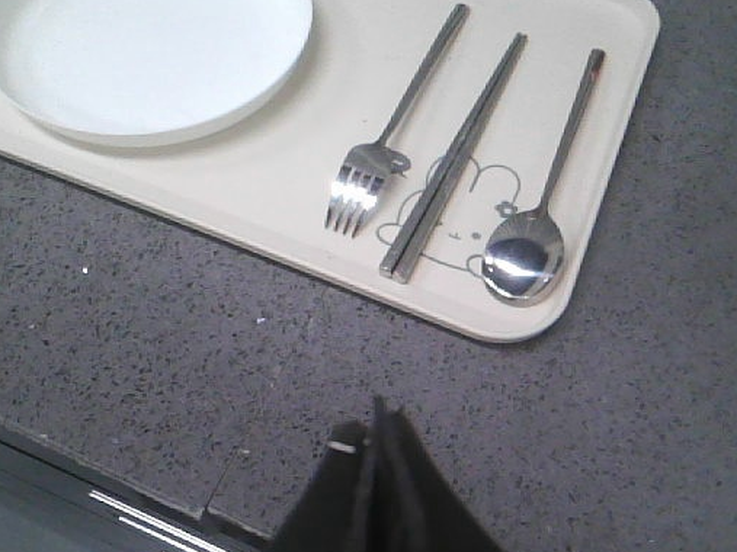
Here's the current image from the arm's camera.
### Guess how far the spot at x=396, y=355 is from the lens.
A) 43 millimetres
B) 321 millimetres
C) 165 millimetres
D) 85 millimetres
B)

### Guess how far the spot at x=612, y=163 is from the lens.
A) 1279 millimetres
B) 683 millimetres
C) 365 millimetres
C)

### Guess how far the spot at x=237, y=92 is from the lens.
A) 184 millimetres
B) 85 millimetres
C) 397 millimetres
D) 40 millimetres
C)

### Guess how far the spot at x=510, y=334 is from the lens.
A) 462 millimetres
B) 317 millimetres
B)

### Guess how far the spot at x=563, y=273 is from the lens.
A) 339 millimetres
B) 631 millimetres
A)

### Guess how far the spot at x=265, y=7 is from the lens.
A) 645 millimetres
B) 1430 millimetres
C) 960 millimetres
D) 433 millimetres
D)

